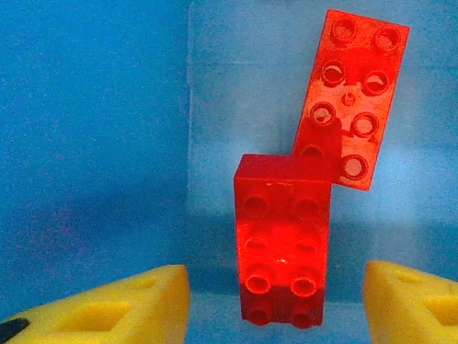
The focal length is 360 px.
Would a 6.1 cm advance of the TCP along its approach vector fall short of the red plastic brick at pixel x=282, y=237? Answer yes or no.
no

